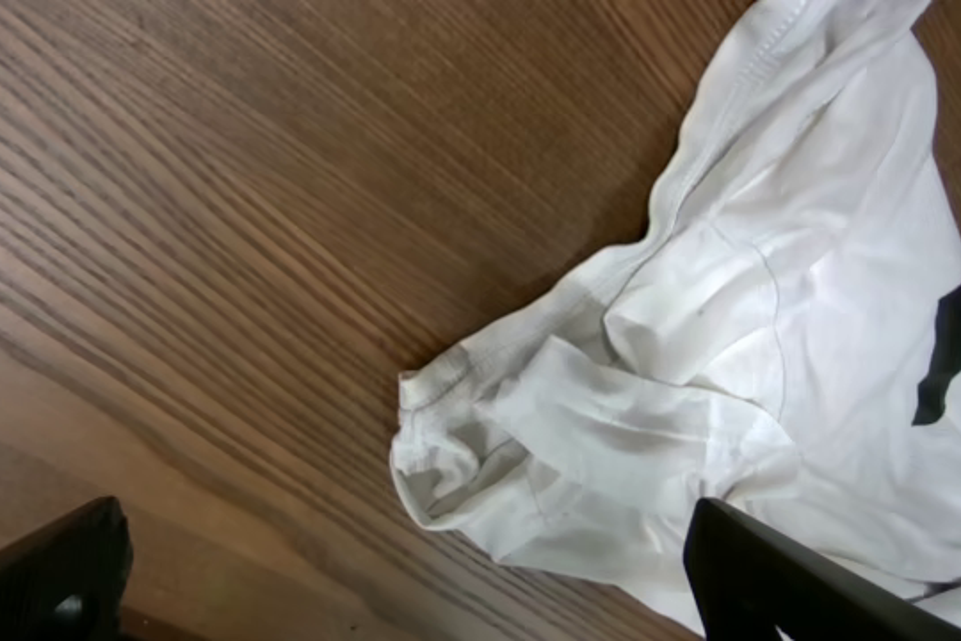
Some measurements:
With 20 cm more along my pointing direction, would I still be short of the cloth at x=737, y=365? Write 1 for yes and 0 for no. 0
Horizontal alignment with the cloth requires moving which way, left or right? Tell me briefly. Going by the photo, right.
